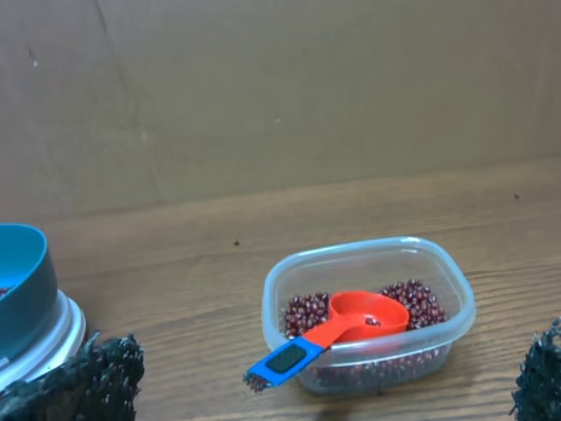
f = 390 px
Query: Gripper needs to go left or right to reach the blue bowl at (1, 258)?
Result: Left, as far as I can tell.
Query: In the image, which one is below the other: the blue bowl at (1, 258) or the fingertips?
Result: In the image, the fingertips are below the blue bowl at (1, 258).
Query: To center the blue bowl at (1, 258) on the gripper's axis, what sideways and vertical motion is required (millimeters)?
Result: Move 329 mm to the left and 125 mm down.
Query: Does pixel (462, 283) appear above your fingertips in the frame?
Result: Yes.
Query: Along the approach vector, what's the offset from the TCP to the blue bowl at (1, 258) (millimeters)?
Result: About 255 mm, forward only.
